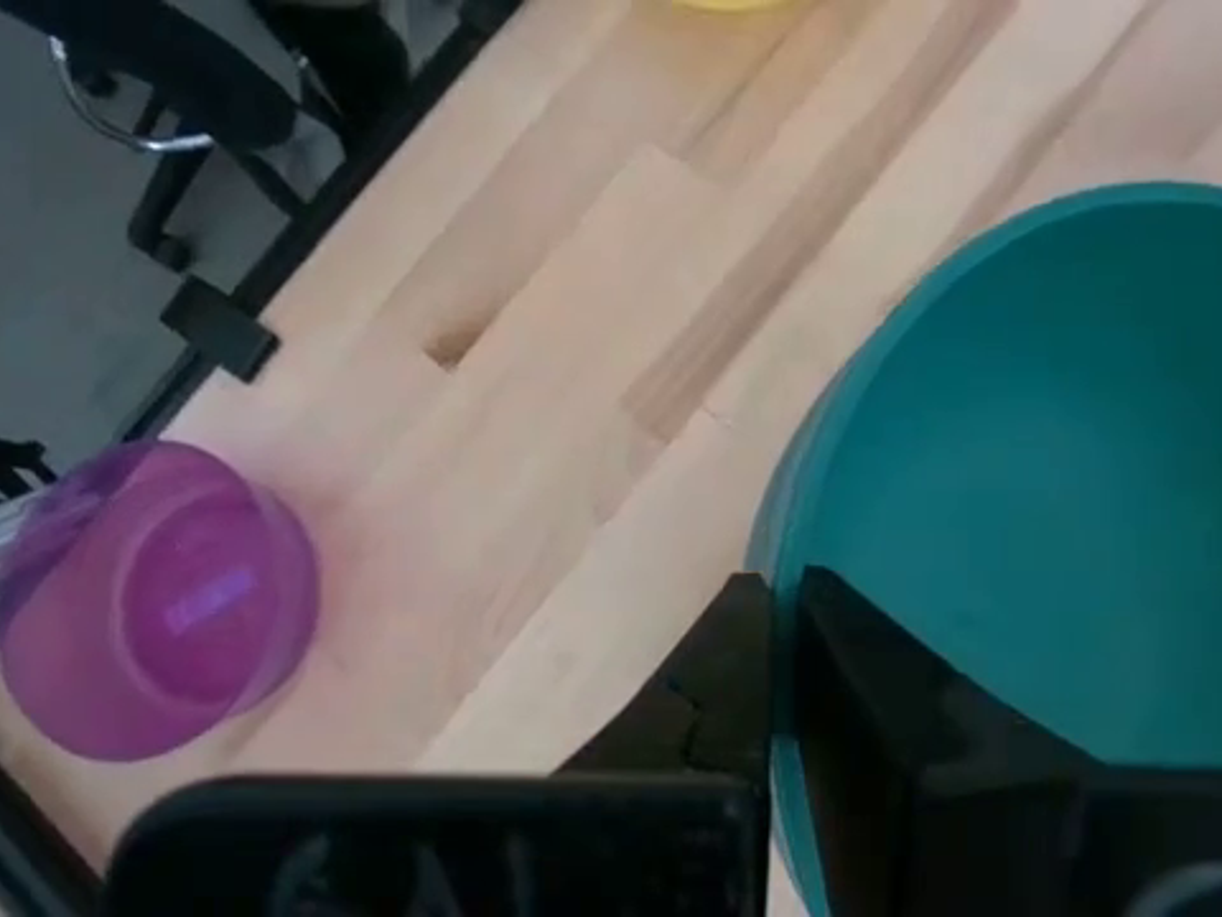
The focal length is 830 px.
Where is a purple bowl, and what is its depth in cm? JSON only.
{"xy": [159, 584], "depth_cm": 34.9}
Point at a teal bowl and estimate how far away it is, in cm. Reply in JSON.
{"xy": [1136, 469], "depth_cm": 16.4}
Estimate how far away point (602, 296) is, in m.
0.348
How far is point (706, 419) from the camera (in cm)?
33.1
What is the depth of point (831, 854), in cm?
7.9
